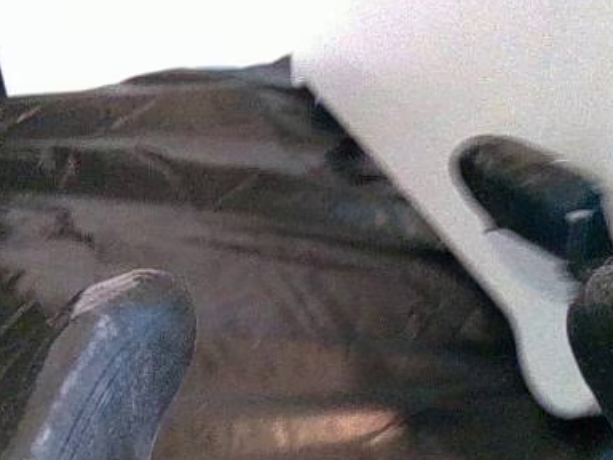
What's the distance from my viewpoint to the surface at (546, 218)? -> 19.2 cm
What's the distance from my viewpoint to the surface at (417, 456)? -> 23.8 cm
What's the distance from my viewpoint to the surface at (16, 401)? -> 6.4 cm
What's the distance from my viewpoint to the surface at (58, 443)? -> 6.2 cm
What's the distance from my viewpoint to the surface at (355, 257)? -> 37.4 cm
